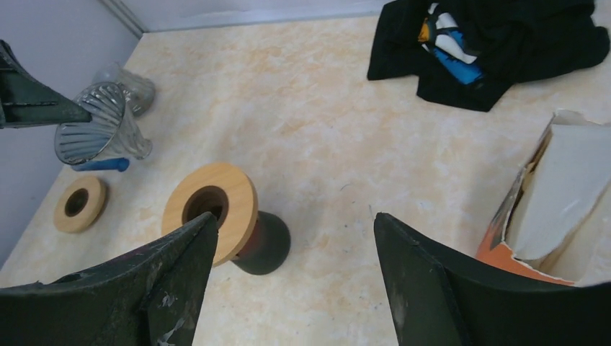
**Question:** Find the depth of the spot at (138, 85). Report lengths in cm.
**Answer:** Estimated at 66.3 cm.

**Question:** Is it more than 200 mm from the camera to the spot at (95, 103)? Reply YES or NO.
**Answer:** YES

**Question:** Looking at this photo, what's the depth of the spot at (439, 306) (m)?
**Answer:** I'd estimate 0.082 m.

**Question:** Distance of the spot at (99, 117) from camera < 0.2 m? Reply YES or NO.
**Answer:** NO

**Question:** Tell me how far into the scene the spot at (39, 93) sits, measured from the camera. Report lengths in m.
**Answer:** 0.365 m from the camera.

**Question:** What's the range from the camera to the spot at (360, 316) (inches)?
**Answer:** It's 14.8 in away.

